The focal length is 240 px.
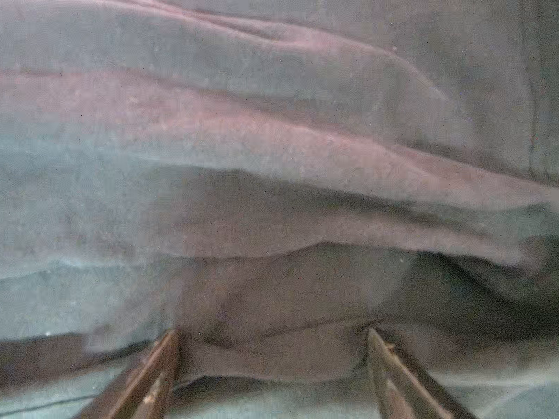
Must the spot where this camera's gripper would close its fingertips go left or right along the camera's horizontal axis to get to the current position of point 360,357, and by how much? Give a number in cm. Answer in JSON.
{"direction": "right", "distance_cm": 3.6}

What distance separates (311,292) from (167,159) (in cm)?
7.5

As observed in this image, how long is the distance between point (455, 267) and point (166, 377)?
0.12 metres

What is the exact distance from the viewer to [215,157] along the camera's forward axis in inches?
3.48

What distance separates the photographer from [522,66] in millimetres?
101

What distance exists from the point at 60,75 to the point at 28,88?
1.1cm

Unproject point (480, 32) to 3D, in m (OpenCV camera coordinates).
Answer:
(0.083, -0.069, 0.101)

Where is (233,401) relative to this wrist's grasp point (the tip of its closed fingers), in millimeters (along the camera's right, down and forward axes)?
(-13, 20, -3)

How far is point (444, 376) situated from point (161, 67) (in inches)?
6.02

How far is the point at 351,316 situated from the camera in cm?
9.8

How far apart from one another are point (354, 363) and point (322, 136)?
0.274 ft

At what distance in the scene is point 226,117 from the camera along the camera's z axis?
3.57 inches

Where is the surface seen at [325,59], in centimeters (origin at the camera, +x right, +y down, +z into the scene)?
(1.8, -5.5, 9.3)

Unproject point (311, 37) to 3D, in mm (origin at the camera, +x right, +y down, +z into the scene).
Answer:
(13, -65, 95)

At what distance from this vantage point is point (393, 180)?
93 mm

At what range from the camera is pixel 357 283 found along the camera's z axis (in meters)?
0.10

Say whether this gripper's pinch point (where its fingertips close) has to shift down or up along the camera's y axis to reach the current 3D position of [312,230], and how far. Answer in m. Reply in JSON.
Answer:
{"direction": "up", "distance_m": 0.042}

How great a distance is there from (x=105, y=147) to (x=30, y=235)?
41 mm

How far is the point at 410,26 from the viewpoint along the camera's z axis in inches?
3.97

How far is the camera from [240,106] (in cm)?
9.4

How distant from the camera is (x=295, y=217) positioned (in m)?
0.10

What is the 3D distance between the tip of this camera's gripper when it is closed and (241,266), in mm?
30
